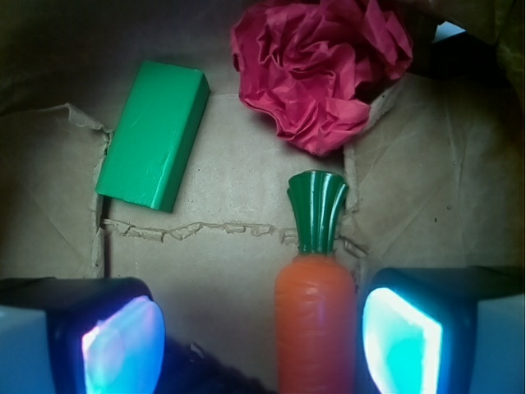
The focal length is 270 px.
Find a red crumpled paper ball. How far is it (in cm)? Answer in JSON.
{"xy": [324, 66], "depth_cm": 9.2}
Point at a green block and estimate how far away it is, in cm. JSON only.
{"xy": [154, 135], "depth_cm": 10.8}
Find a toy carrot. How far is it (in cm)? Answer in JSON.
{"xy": [314, 317], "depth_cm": 8.5}
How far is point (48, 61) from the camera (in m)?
0.118
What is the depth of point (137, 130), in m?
0.109
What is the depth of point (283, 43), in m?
0.091
